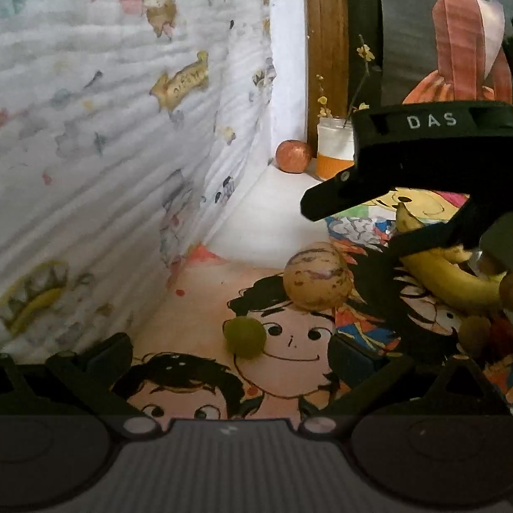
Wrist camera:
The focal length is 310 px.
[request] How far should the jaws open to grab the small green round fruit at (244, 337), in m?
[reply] 0.026 metres
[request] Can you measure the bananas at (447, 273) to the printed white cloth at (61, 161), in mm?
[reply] 275 millimetres
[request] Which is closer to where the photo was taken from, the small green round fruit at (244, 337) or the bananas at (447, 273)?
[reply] the small green round fruit
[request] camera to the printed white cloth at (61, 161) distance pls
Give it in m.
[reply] 0.092 metres
